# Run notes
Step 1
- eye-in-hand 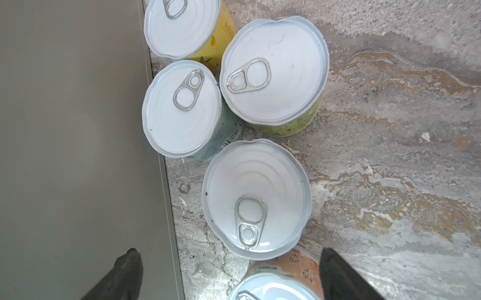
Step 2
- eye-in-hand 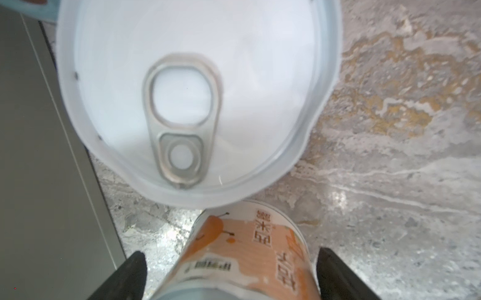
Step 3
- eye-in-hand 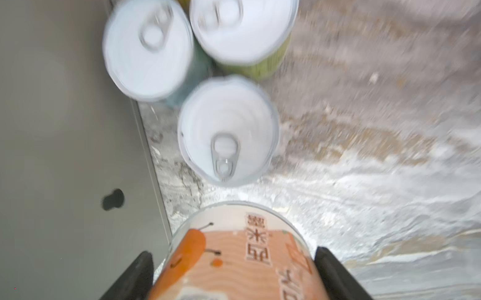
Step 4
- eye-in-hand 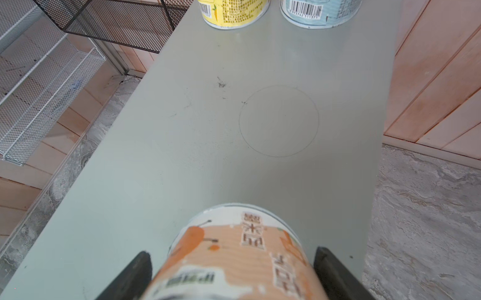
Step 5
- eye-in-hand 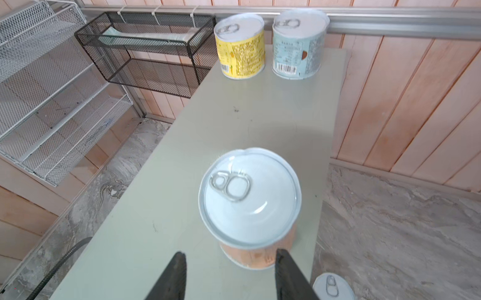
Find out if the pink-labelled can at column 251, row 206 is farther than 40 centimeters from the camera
No

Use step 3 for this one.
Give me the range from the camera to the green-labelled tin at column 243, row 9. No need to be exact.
About 14 centimeters.

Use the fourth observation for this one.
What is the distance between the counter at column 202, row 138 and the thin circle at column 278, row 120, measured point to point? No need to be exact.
6 centimeters

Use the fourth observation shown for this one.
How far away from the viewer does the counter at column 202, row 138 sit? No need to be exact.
It's roughly 16 centimeters from the lens.

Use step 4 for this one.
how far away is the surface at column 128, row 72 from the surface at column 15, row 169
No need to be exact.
Best guess: 43 centimeters.

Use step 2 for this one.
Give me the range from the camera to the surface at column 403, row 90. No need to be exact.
Roughly 10 centimeters from the viewpoint.

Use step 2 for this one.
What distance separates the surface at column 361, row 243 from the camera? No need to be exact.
Estimated at 12 centimeters.

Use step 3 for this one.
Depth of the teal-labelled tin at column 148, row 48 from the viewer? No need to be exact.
That's 15 centimeters.

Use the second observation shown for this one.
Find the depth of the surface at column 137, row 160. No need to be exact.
6 centimeters or so.

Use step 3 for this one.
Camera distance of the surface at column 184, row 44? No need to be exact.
15 centimeters, roughly.

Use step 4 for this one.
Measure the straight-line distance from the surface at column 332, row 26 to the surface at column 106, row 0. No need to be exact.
Just about 54 centimeters.

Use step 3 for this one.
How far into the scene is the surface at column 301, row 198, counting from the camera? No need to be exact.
It's about 21 centimeters away.

